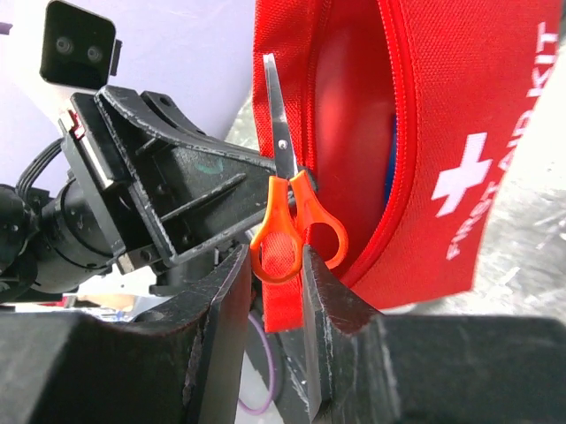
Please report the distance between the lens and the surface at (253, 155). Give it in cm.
Approximately 17.1 centimetres
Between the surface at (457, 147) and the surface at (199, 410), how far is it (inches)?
Approximately 4.7 inches
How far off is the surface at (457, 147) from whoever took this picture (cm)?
Approximately 13.1 centimetres
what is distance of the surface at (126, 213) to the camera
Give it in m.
Approximately 0.181 metres
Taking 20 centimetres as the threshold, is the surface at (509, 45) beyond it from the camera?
No
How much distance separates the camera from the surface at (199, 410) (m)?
Approximately 0.069 metres
